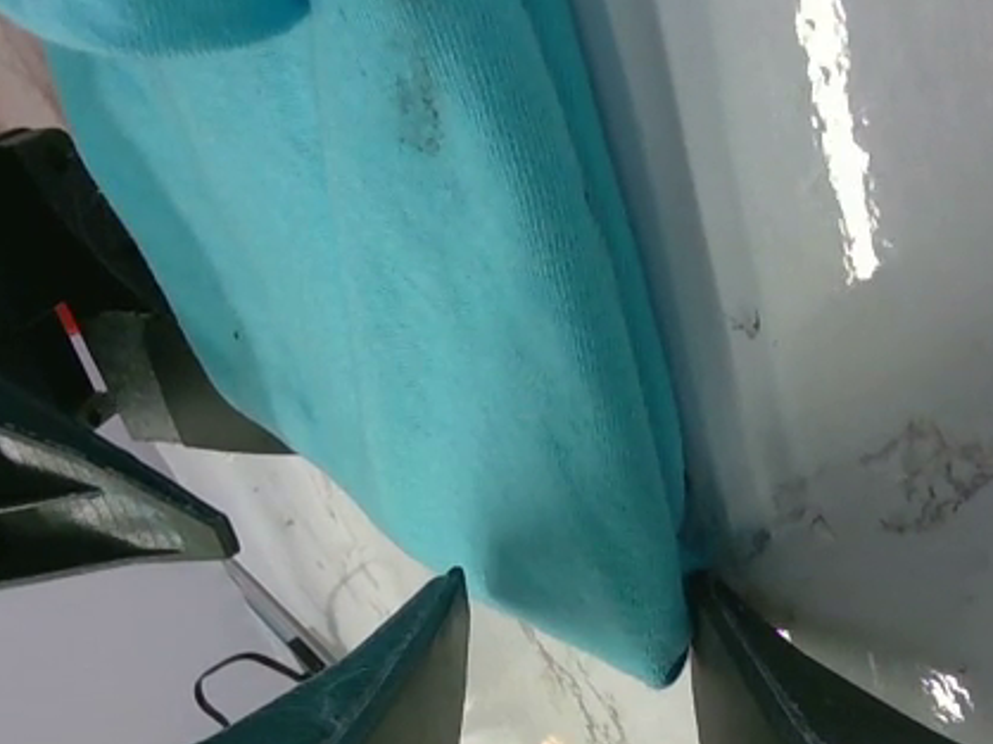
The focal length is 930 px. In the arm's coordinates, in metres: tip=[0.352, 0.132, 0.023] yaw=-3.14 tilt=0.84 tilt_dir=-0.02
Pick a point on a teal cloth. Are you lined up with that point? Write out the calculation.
Teal cloth: pixel (326, 98)
Where the gripper would land, going straight down: (577, 597)
Gap right in the picture ≈ -0.040 m
Gap up in the picture ≈ 0.071 m
Picture right, in the arm's axes = (cos(yaw), sin(yaw)) = (cos(-3.14), sin(-3.14)) = (-1.000, -0.002)
Picture up, in the arm's axes = (-sin(yaw), cos(yaw)) = (0.002, -1.000)
Move = gap right · picture right + gap up · picture up = -0.040 · (-1.000, -0.002) + 0.071 · (0.002, -1.000) = (0.040, -0.071) m
New position = tip + move = (0.352, 0.132) + (0.040, -0.071) = (0.392, 0.061) m
Length of the move = √(0.040² + (-0.071)²) = 0.081 m
Lined up (within 0.02 m)? 0.081 ≥ 0.02, so no
